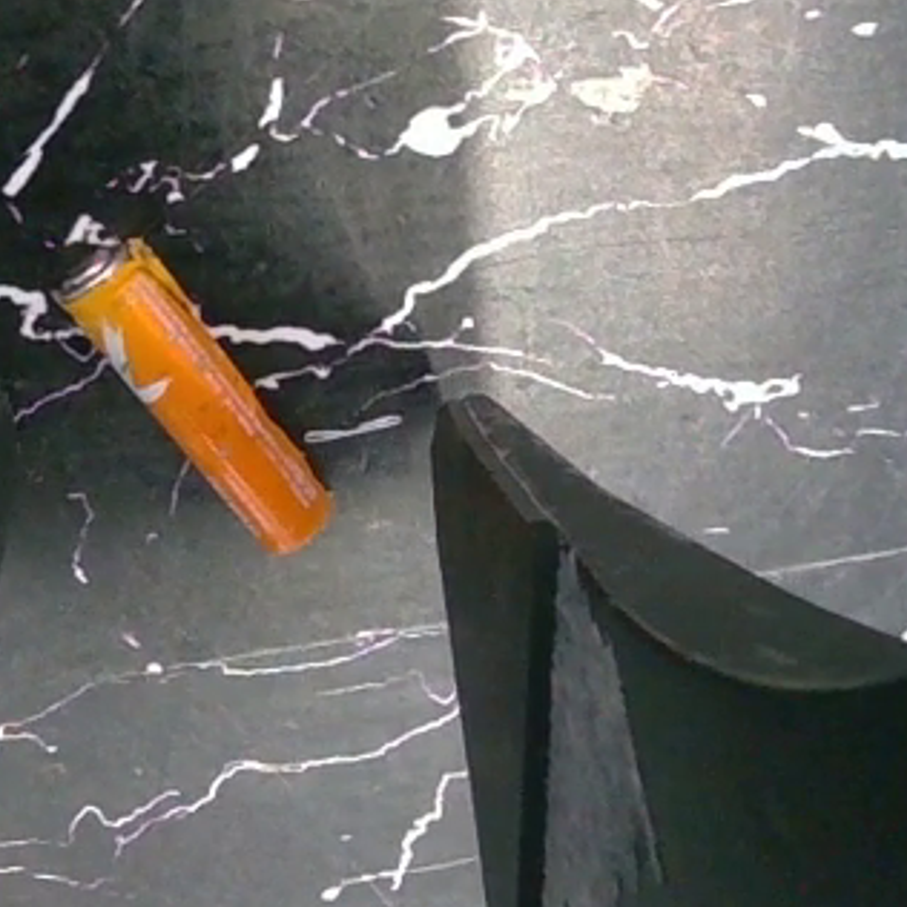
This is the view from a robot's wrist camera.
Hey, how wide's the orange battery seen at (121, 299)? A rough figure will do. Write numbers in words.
Eleven millimetres.
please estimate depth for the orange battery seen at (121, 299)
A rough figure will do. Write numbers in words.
One hundred forty millimetres.
